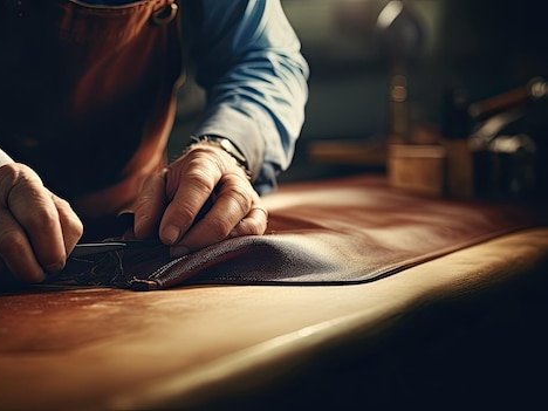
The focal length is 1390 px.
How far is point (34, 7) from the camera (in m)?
1.535
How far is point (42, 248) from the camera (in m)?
1.175
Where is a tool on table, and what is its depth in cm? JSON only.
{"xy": [109, 246], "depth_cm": 126.4}
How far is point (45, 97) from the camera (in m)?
1.603
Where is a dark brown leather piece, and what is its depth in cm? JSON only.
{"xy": [309, 241], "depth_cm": 127.7}
